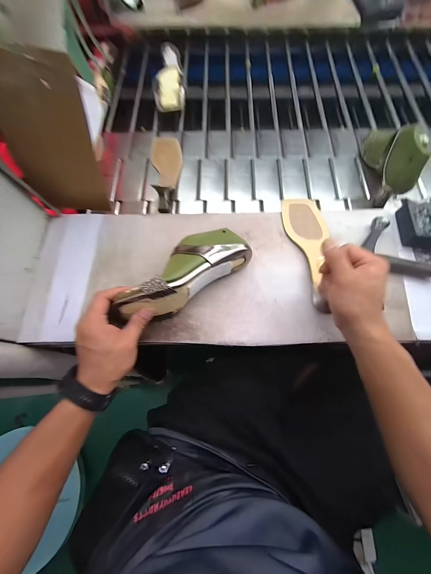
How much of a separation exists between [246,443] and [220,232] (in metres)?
0.368

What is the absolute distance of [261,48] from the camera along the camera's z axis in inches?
29.94

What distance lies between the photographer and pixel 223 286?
414mm

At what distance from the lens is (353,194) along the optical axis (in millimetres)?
547

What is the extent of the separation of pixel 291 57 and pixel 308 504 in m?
1.109

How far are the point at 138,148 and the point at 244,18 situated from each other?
613 mm

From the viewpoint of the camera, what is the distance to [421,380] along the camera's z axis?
10.94 inches

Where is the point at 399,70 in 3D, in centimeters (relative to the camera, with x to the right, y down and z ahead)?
(56.7, -66.9, 73.2)

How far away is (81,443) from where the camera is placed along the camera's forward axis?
310mm

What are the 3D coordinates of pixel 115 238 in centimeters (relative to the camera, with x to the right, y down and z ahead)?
(-18.6, -9.0, 44.3)

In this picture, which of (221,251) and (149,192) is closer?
(221,251)

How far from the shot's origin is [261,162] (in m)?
0.579

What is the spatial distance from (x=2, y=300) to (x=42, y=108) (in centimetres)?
27.9

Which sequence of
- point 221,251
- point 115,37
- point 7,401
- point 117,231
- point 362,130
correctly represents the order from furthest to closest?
point 7,401 > point 115,37 > point 362,130 > point 117,231 > point 221,251

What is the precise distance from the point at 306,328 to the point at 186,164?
467mm

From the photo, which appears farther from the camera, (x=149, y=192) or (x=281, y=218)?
(x=149, y=192)

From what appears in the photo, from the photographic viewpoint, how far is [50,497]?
292 mm

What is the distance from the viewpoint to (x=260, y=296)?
40.6cm

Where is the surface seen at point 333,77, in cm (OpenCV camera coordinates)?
(34.9, -62.1, 70.0)

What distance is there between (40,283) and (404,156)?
69.3 centimetres

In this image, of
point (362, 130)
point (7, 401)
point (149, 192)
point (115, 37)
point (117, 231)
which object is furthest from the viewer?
point (7, 401)

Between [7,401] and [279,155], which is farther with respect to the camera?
[7,401]

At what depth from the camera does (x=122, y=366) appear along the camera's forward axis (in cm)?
31.3
